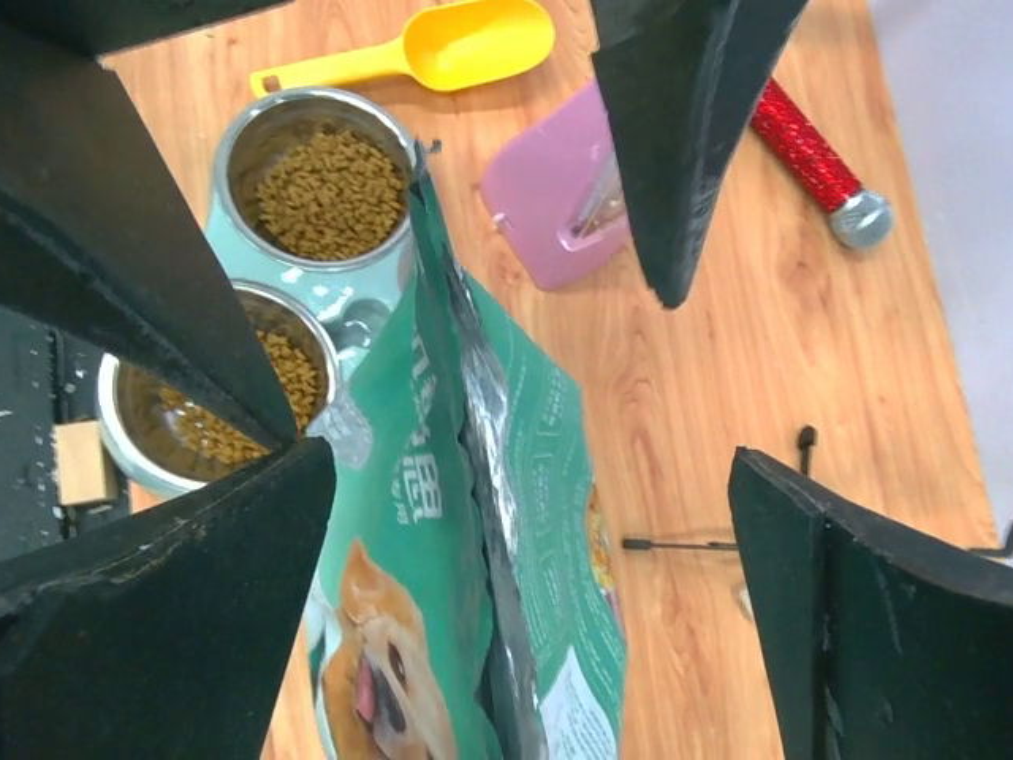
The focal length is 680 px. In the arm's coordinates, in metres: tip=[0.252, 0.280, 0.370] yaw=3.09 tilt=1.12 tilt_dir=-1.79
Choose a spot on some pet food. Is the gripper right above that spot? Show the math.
Pet food: at (331, 190)
Where the gripper would land: (386, 505)
Offset right in the image ≈ -0.051 m
Offset up in the image ≈ 0.215 m
Image right, in the arm's axes = (cos(yaw), sin(yaw)) = (cos(3.09), sin(3.09)) = (-0.999, 0.052)
Image up, in the arm's axes = (-sin(yaw), cos(yaw)) = (-0.052, -0.999)
Move = offset right · image right + offset up · image up = -0.051 · (-0.999, 0.052) + 0.215 · (-0.052, -0.999) = (0.040, -0.217) m
Goal = tip + move = (0.252, 0.280) + (0.040, -0.217) = (0.292, 0.063) m
Length of the move = √(0.040² + (-0.217)²) = 0.221 m
Lined up (within 0.02 m)? 0.221 ≥ 0.02, so no
